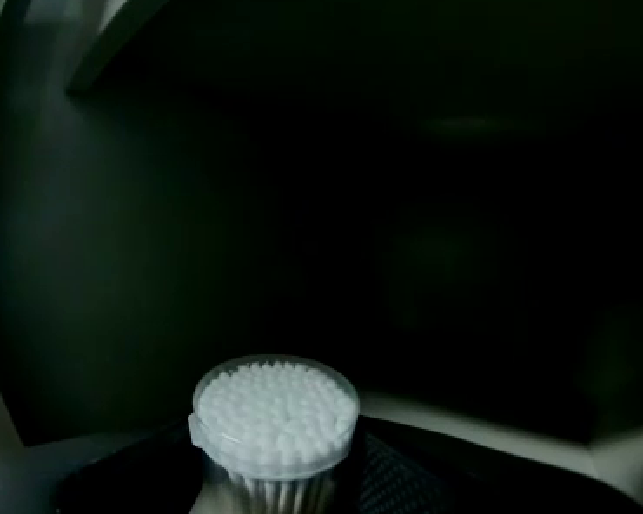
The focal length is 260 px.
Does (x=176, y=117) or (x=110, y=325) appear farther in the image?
(x=176, y=117)

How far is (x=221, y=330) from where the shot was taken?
16.9 centimetres

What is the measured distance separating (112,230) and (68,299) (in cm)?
3.9

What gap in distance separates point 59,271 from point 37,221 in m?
0.024

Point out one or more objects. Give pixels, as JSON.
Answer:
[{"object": "cotton-swab tub", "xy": [275, 445]}]

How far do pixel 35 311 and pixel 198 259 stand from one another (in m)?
0.092

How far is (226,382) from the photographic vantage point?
3.34 inches

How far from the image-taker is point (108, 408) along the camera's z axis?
0.098m

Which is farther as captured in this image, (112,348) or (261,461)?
(112,348)

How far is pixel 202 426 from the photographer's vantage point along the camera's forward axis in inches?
2.68

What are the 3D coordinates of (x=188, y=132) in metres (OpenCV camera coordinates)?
(-0.073, -0.073, 0.132)

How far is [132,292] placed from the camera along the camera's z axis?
11.2 cm

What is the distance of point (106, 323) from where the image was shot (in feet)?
0.327

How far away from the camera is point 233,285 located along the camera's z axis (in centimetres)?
17.7

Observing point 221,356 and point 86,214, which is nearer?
point 86,214

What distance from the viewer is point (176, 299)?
0.136m

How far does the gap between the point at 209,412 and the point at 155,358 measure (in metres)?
0.079

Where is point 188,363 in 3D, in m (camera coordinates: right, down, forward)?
(-0.084, 0.068, 0.145)
